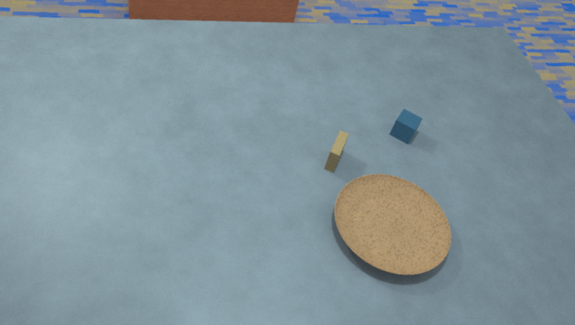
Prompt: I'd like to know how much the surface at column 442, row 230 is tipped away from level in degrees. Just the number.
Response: 32

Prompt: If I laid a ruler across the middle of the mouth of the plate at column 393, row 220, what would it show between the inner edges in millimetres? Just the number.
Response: 188

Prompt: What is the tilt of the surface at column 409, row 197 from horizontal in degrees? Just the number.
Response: 25

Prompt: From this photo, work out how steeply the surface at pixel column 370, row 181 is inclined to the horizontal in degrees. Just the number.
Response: 33

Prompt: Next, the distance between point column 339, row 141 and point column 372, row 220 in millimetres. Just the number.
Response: 145

